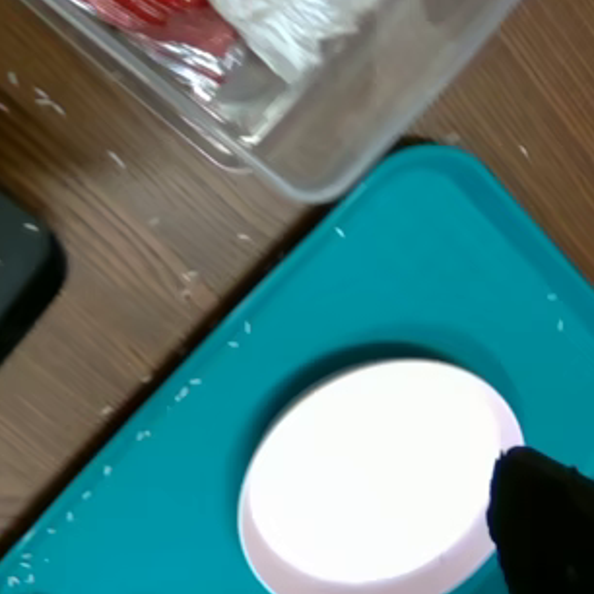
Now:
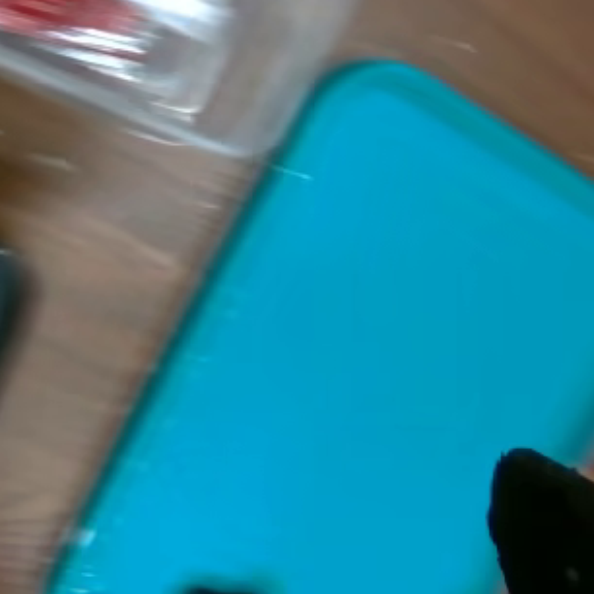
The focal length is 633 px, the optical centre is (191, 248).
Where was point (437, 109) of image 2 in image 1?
[483, 202]
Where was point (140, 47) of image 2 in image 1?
[220, 68]
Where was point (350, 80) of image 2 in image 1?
[409, 152]
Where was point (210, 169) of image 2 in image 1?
[256, 202]
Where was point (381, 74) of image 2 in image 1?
[440, 155]
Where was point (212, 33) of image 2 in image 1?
[292, 74]
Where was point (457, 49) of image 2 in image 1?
[515, 150]
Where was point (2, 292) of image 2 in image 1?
[24, 267]
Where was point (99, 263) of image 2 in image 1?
[124, 262]
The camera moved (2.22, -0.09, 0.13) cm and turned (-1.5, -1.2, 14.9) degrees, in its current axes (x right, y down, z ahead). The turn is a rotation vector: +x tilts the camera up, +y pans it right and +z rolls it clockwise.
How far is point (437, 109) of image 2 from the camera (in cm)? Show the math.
In image 1: (483, 202)
Lens distortion: small
Corrected for the turn = (483, 202) rotated by (1.5, 1.2, -14.9) degrees = (476, 109)
Parallax in x = 476 - 437 = 39 px
Pixels from centre = 476 - 191 = 285 px
Depth = (focal length * move right - pixels from centre * move ahead) / parallax = (633 * 2.22 - 285 * 0.13) / 39 = (1405.26 - 37.05) / 39 = 1368.21 / 39 = 35.1 cm
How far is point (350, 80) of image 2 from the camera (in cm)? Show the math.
In image 1: (409, 152)
Lens distortion: small
Corrected for the turn = (409, 152) rotated by (1.5, 1.2, -14.9) degrees = (390, 79)
Parallax in x = 390 - 350 = 40 px
Pixels from centre = 390 - 191 = 199 px
Depth = (focal length * move right - pixels from centre * move ahead) / parallax = (633 * 2.22 - 199 * 0.13) / 40 = (1405.26 - 25.87) / 40 = 1379.39 / 40 = 34.5 cm
